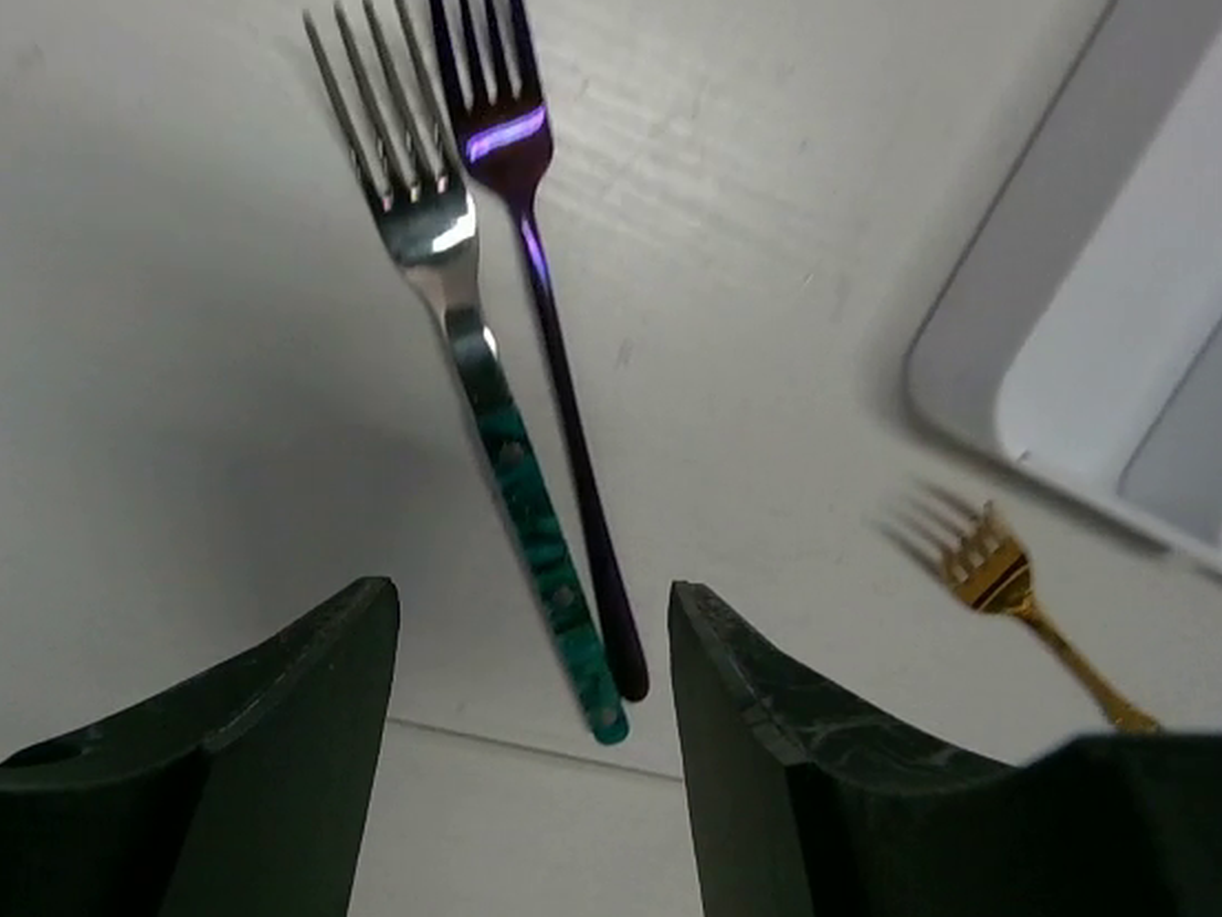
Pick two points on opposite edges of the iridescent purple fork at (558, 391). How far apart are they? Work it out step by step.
Real span ≈ 17.9 cm
Edge pixels: (492, 87), (625, 696)
Span in pixels = sqrt((625 - 492)^2 + (696 - 87)^2) = 623 px
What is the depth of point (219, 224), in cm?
21.3
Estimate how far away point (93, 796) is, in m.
0.06
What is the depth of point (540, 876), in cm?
30.0
